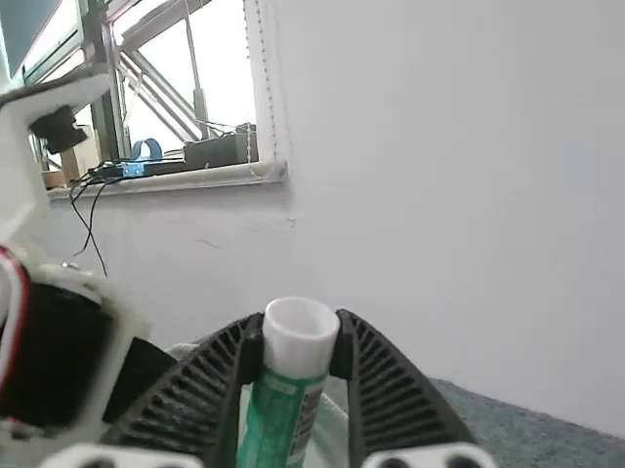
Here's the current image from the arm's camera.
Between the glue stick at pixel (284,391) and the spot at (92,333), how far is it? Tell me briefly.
Roughly 5.7 centimeters.
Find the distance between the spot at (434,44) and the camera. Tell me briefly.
About 46.6 centimeters from the camera.
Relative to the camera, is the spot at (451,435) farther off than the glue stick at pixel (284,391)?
No
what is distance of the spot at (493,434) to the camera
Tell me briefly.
Roughly 45.1 centimeters.
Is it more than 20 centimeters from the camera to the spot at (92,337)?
No
